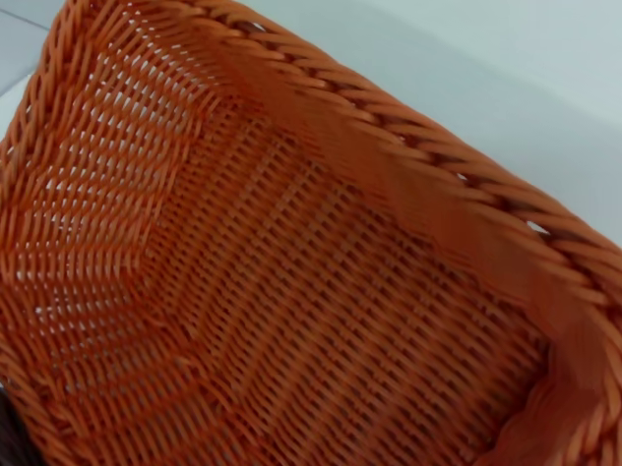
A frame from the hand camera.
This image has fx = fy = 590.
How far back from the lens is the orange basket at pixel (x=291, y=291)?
The depth is 29.5 centimeters.

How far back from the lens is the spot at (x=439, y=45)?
The depth is 26.8 centimeters.

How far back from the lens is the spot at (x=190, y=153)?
The depth is 33.4 centimeters.

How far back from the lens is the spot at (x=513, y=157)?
The depth is 24.3 centimeters.

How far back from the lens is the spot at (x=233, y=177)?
The depth is 31.9 centimeters.

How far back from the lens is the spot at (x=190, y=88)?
The depth is 31.6 centimeters.

